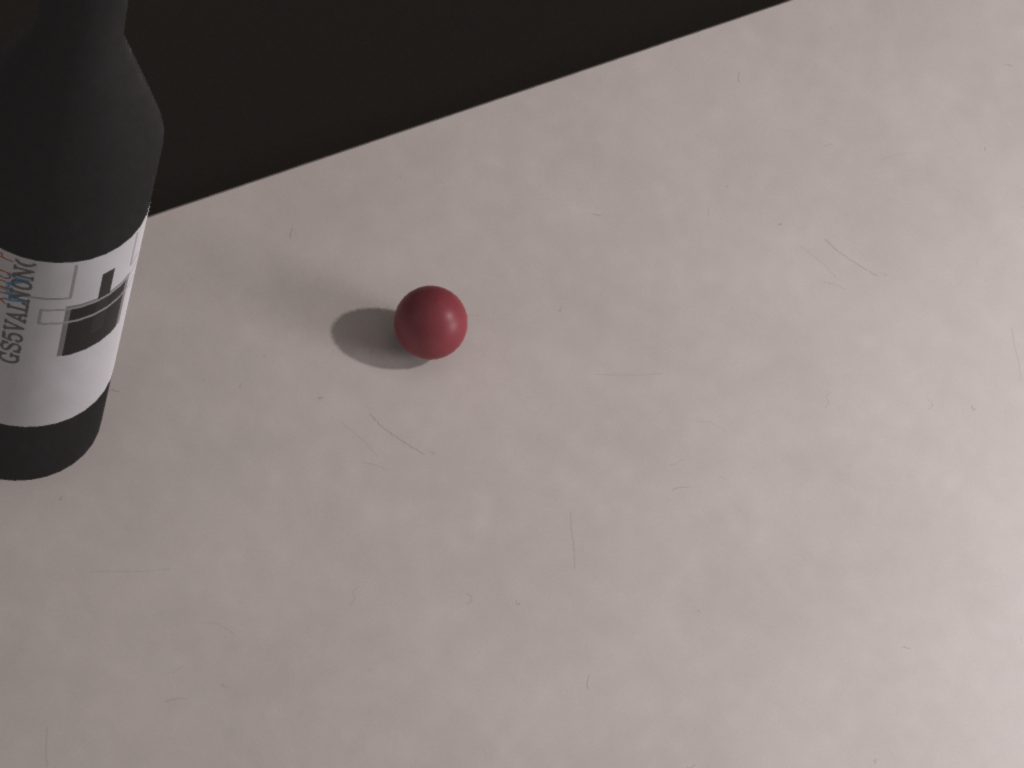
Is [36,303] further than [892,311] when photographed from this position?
No

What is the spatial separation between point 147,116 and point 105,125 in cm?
2.5

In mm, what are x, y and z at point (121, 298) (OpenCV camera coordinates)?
(-152, -33, 1249)

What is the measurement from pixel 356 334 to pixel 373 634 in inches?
5.96

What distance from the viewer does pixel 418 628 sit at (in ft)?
4.331

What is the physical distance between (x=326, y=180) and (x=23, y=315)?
0.252m

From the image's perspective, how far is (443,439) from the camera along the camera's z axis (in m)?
1.378

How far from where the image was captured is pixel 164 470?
52.61 inches

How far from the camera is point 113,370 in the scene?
135.9 centimetres

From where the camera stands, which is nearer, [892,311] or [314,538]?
[314,538]

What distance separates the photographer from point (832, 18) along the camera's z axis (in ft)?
5.172

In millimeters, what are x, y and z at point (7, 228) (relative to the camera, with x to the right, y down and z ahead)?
(-187, -58, 1185)

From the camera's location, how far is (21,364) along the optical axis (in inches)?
49.21

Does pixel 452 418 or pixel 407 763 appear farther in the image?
pixel 452 418

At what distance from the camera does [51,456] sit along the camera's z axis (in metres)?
1.310

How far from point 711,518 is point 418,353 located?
145 millimetres

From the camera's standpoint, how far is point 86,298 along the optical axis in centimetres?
122.4
